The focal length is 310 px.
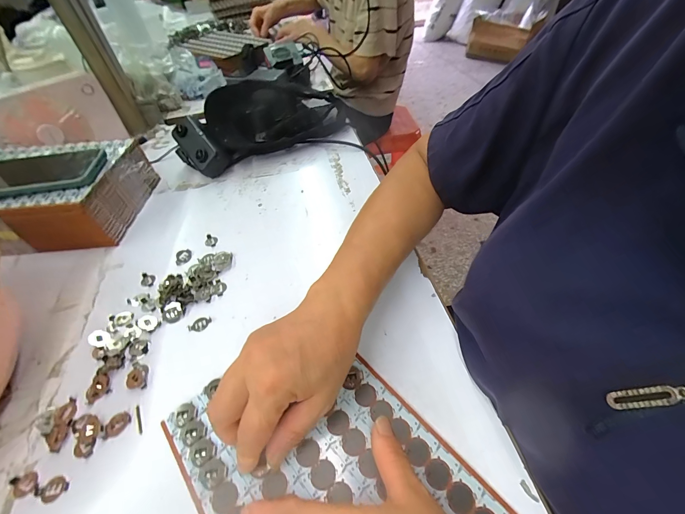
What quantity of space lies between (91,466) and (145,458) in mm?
42

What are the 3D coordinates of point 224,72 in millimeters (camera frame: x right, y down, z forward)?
(-301, -471, 795)

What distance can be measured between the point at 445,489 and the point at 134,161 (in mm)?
529

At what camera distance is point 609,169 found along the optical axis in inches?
6.68

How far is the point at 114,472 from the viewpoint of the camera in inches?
9.51

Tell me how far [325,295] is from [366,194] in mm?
226

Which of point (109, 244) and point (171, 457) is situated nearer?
point (171, 457)

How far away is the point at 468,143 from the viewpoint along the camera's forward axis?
27.3 centimetres

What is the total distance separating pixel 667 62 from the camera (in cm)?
15.0

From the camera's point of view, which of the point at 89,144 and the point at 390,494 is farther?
the point at 89,144

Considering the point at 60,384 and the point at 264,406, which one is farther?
the point at 60,384

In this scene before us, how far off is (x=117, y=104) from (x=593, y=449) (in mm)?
804

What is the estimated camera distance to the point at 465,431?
23.7 centimetres

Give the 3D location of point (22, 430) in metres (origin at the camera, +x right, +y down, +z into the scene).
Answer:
(-0.273, 0.149, 0.266)

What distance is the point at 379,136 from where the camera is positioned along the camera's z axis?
1.126m

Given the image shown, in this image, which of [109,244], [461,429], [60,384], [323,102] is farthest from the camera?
[323,102]

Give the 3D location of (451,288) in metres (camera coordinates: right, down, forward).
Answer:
(0.430, 0.125, 1.226)

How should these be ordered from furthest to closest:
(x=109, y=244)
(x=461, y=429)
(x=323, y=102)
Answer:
(x=323, y=102) > (x=109, y=244) > (x=461, y=429)

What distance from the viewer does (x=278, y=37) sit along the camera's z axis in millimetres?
1000

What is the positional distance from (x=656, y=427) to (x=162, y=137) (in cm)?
77.6

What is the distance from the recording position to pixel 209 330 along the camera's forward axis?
0.316 metres

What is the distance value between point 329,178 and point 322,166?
0.037 metres

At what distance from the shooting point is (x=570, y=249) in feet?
0.596
